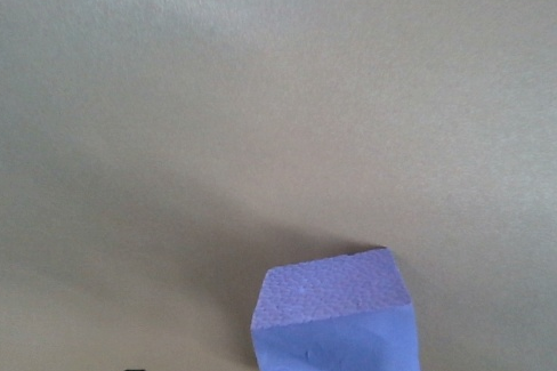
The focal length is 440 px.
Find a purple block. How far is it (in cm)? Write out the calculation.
Pixel: (333, 325)
Edges: (261, 370), (416, 341)
Apparent span = sqrt((416 - 261)**2 + (370 - 341)**2) = 158 px
Physical span ~ 5.6 cm
Depth = focal length * physical span / apparent span = 440 * 5.6 / 158 = 15.6 cm
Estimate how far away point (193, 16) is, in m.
0.18
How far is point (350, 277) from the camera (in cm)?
18.3
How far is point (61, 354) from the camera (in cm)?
23.2
